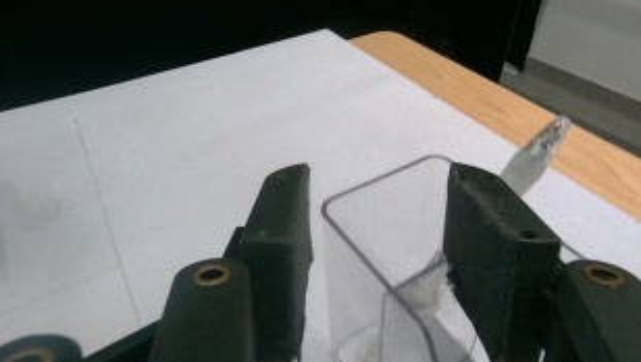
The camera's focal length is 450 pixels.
**Question:** At what distance from the camera does the point at [294, 157] appear? Report lengths in cm. Tell me briefly.
**Answer:** Depth: 36.0 cm.

**Question:** Tell me the distance from the viewpoint to the point at [111, 209]. Report lengths in cm. Tell me briefly.
**Answer:** 32.3 cm from the camera.

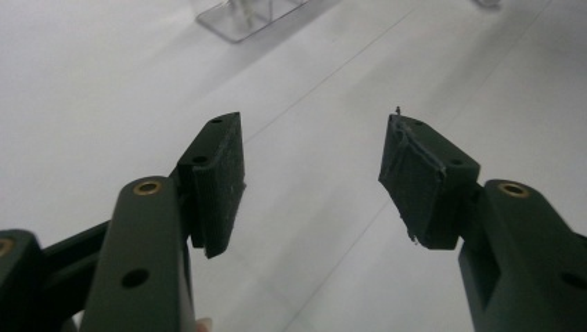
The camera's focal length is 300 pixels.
**Question:** At what distance from the camera does the point at [490, 147] appear? Report lengths in cm. Tell me briefly.
**Answer:** Depth: 20.0 cm.

**Question:** Tell me the distance from the viewpoint to the point at [410, 72]. Report lengths in cm. Tell me briefly.
**Answer:** 23.9 cm from the camera.

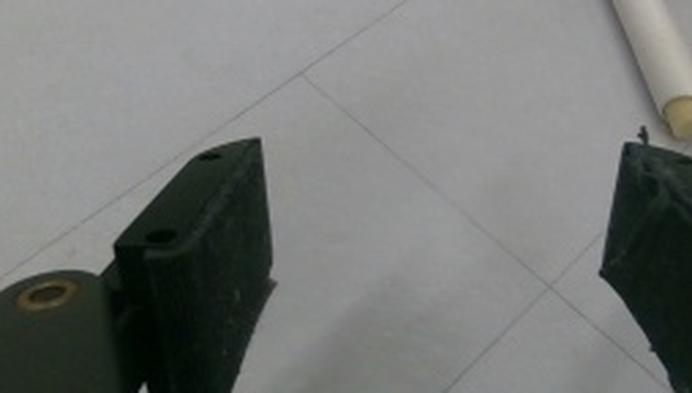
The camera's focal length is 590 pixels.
**Question:** At what distance from the camera does the point at [366, 167] appear? Report lengths in cm. Tell me briefly.
**Answer:** Depth: 15.7 cm.

**Question:** Tell me the distance from the viewpoint to the point at [186, 383]. Report lengths in cm. Tell me briefly.
**Answer:** 8.4 cm from the camera.

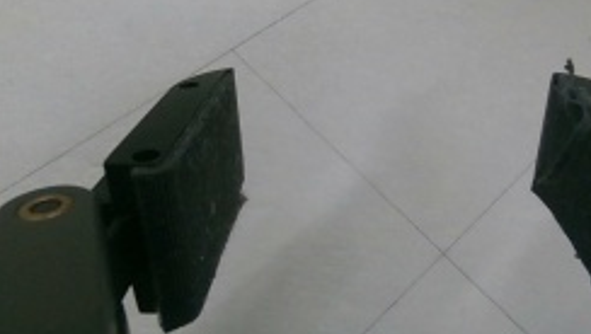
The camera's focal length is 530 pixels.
**Question:** At what distance from the camera does the point at [248, 141] appear? Report lengths in cm. Tell me briefly.
**Answer:** Depth: 15.8 cm.

**Question:** Tell me the distance from the viewpoint to the point at [211, 182]. Report lengths in cm. Tell me briefly.
**Answer:** 9.8 cm from the camera.

